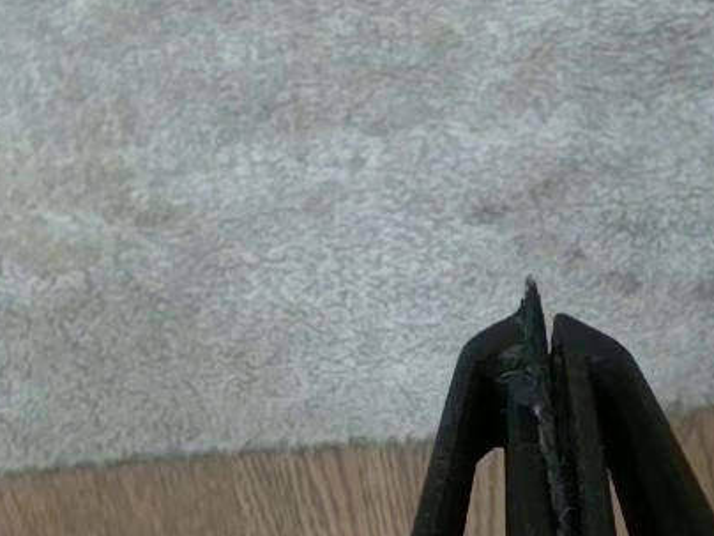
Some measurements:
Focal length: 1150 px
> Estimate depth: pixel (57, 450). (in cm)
50.3 cm.
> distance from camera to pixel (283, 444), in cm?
48.7 cm.
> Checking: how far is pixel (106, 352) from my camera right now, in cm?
48.5 cm.
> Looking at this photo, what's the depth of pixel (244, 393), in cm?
48.3 cm.
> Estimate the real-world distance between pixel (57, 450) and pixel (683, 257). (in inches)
11.0 in.
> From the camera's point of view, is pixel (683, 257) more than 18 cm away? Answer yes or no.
Yes.
